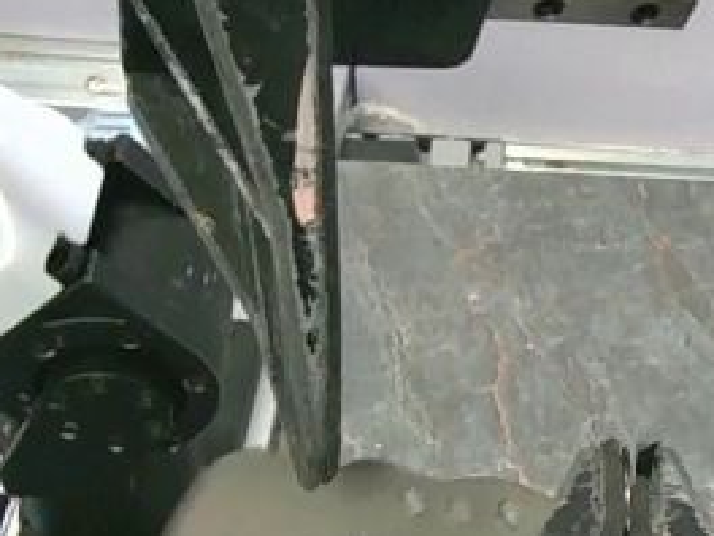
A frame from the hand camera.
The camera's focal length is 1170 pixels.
Question: How far into the scene is the point at x=374, y=90, counting from the camera, in cm?
Answer: About 67.5 centimeters

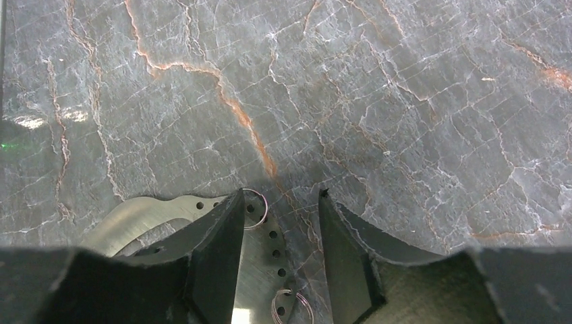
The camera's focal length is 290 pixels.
Question: How far into the scene is the point at x=131, y=198, counting from the camera, in cm?
Answer: About 16.6 centimeters

